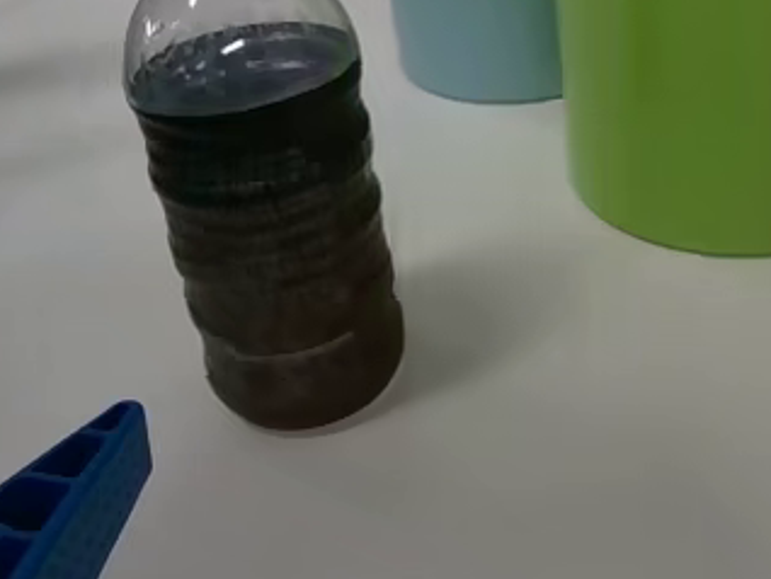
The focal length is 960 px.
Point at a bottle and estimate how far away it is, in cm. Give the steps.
Location: (246, 90)
Endpoints: (149, 164), (361, 103)
Size in the image = sqrt((361 - 149)^2 + (164 - 103)^2) = 221 px
Real size ≈ 6.4 cm
Depth = focal length * real size / size in the image = 960 * 6.4 / 221 = 27.8 cm
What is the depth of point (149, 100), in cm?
26.3
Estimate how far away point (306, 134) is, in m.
0.269
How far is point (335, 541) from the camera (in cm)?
27.8
